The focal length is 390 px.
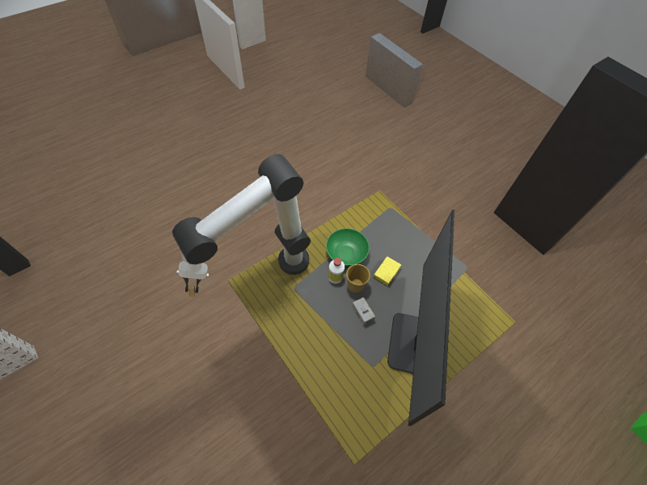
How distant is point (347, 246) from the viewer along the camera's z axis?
1.71 meters

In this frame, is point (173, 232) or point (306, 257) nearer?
point (173, 232)

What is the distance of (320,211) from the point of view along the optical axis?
2.77 meters

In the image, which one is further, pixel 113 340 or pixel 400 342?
pixel 113 340

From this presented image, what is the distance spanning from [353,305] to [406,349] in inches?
9.98

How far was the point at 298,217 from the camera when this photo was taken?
136.2cm

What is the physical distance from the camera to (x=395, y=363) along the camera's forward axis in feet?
4.74

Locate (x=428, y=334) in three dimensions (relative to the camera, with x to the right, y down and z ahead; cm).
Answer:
(33.1, 29.0, 124.7)

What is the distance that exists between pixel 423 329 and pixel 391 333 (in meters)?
0.20

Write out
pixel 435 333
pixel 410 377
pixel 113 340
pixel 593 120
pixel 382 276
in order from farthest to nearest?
1. pixel 113 340
2. pixel 593 120
3. pixel 382 276
4. pixel 410 377
5. pixel 435 333

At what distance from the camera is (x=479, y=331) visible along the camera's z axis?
5.034 feet

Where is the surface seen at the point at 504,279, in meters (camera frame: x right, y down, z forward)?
(1.160, 0.236, 2.534)

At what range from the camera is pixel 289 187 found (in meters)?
1.16

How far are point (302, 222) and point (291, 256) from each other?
3.830 feet

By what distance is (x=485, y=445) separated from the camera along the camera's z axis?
79.36 inches

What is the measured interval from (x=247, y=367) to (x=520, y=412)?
148.6 centimetres

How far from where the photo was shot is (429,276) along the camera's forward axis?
1.42 metres
